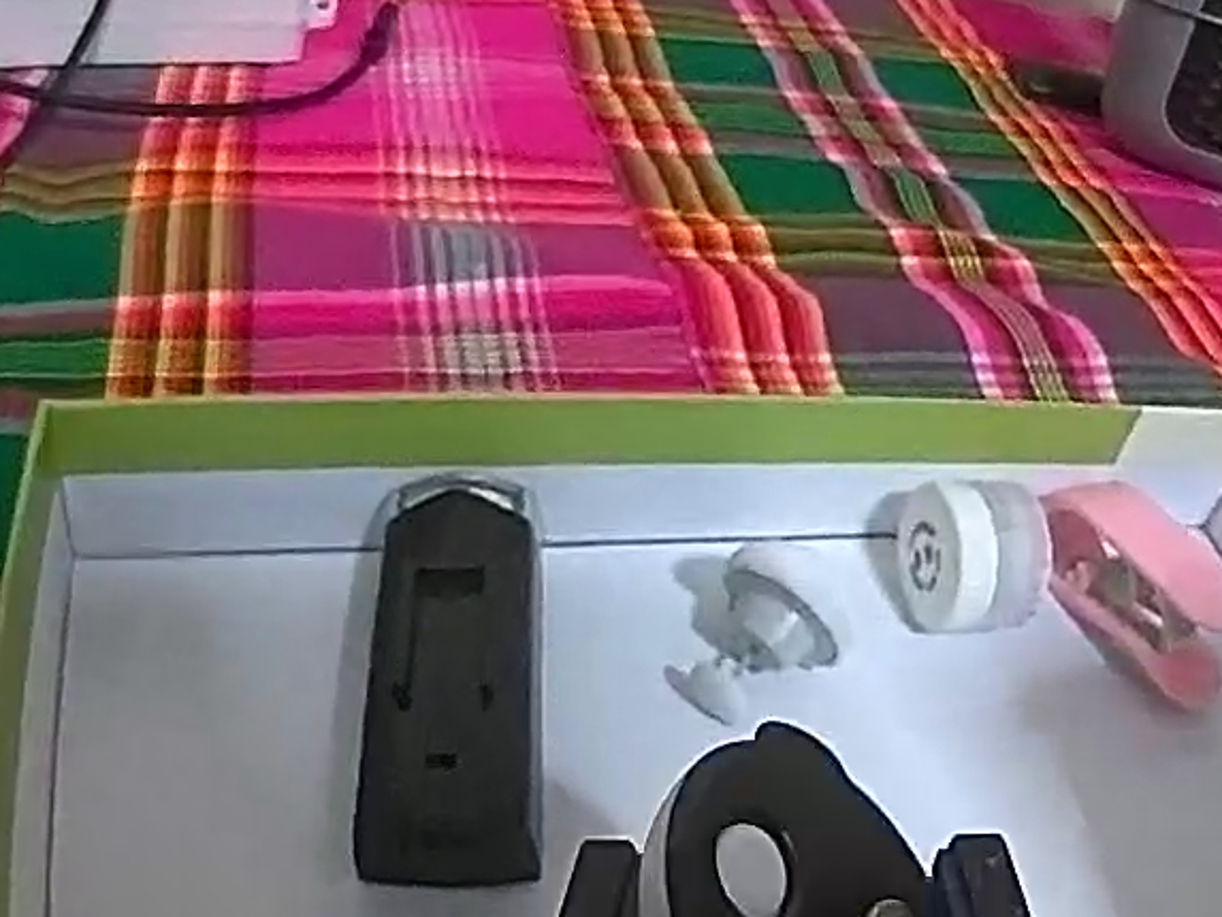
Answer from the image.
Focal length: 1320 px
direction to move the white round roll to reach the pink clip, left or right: right
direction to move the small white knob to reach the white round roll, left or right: right
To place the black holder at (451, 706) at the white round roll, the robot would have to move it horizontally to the right in the image.
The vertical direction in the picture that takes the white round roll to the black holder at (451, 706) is down.
